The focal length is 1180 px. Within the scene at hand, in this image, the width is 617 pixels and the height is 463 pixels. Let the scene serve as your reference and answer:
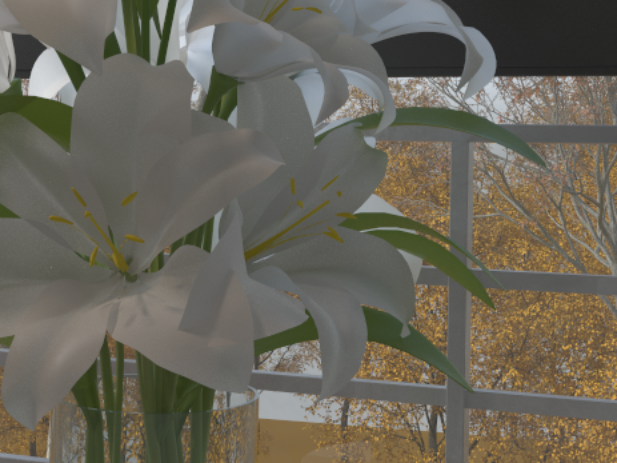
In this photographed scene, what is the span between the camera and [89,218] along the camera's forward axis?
608mm

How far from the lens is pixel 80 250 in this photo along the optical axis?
68cm

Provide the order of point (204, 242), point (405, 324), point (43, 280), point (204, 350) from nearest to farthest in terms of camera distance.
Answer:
point (204, 350) < point (43, 280) < point (405, 324) < point (204, 242)

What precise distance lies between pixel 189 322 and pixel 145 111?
13 centimetres

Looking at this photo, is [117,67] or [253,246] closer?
[117,67]

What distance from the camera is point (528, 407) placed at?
471cm

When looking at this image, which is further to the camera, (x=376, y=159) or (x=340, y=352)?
(x=376, y=159)

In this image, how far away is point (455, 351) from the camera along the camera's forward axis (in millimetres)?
4940

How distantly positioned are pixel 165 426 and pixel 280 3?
0.27m

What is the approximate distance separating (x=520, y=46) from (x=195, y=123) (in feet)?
1.93

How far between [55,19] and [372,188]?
0.25 metres

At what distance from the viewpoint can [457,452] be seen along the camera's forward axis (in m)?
4.85

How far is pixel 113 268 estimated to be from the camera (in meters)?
0.69

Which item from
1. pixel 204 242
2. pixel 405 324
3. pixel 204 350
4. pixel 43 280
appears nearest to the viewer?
pixel 204 350

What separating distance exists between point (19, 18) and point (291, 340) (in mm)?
272

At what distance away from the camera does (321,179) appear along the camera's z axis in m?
0.74

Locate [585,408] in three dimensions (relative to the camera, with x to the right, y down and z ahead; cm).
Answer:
(105, 67, 462)

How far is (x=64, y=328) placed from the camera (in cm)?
62

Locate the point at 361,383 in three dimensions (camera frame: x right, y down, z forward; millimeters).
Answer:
(217, 623, 4960)

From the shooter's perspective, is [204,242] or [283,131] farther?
[204,242]

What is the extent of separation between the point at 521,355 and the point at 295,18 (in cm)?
5299

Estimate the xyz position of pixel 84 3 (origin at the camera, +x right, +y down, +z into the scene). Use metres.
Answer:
(-0.11, -0.12, 0.59)

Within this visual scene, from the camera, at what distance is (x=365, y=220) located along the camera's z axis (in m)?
0.79
